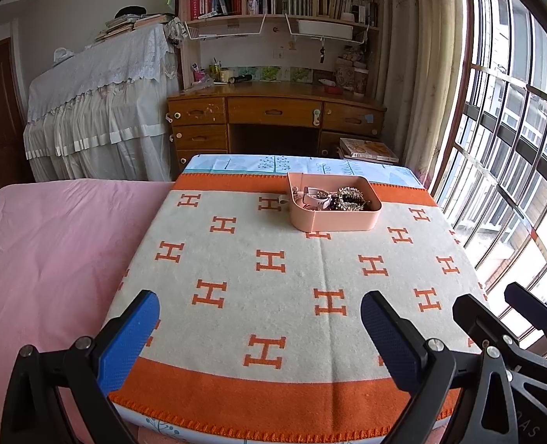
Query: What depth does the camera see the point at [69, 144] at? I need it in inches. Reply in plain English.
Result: Looks like 44.1in.
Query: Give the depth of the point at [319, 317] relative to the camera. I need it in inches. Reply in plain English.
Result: Roughly 12.0in.
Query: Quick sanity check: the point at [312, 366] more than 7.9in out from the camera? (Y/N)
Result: Y.
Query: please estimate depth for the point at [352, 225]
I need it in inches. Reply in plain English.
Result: The point at [352, 225] sits about 16.9in away.
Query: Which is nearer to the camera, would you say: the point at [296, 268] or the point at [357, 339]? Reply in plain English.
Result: The point at [357, 339] is closer.
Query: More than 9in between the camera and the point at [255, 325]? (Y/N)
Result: Y.
